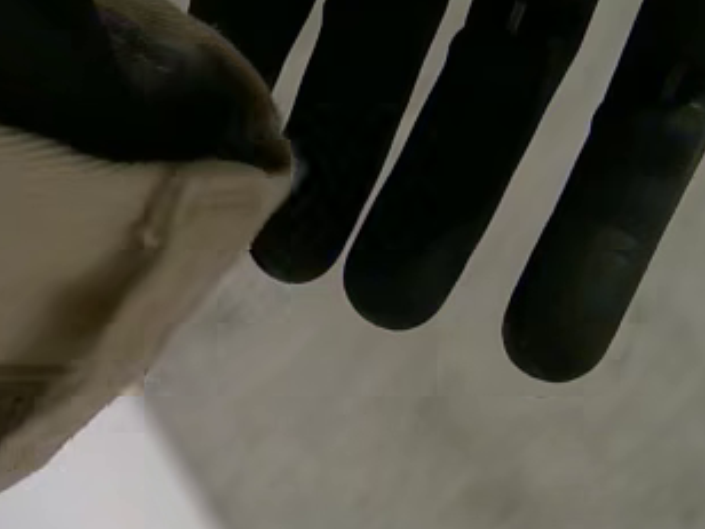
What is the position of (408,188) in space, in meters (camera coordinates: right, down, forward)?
(0.008, -0.011, 0.137)

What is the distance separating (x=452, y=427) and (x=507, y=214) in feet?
0.43

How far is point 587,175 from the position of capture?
125 millimetres

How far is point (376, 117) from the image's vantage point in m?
0.14

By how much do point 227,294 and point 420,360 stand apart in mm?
126

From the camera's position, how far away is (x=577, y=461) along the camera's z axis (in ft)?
1.75

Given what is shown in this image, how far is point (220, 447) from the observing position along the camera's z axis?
55.8 centimetres

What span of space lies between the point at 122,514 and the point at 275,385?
0.14 m

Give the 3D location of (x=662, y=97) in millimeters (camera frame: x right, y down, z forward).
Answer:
(39, -21, 121)

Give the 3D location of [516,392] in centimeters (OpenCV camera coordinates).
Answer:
(9.7, 7.7, 54.0)

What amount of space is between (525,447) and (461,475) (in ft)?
0.14

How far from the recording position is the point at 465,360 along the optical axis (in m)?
0.55

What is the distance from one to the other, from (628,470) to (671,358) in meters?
0.07

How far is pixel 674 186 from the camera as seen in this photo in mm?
124

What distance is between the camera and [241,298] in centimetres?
56.3

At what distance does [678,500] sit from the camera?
0.53 m

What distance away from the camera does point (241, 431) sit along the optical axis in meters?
0.56
